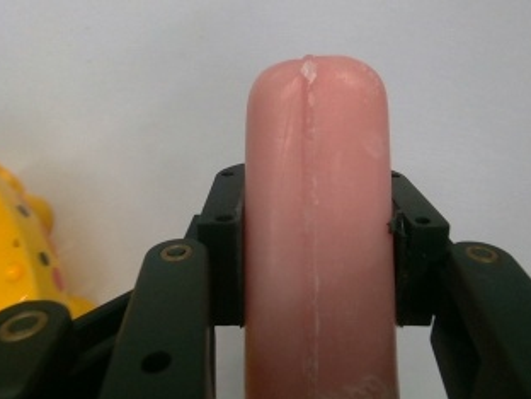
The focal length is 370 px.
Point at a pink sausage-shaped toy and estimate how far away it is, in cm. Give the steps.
Location: (317, 188)
Endpoints: (245, 232), (388, 232)
Apparent size = 388 - 245 = 143 px
Real size ≈ 3.2 cm
Distance from the camera = focal length * real size / apparent size = 370 * 3.2 / 143 = 8.3 cm
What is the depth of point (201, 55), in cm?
21.1
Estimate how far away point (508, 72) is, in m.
0.218
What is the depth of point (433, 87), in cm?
21.3
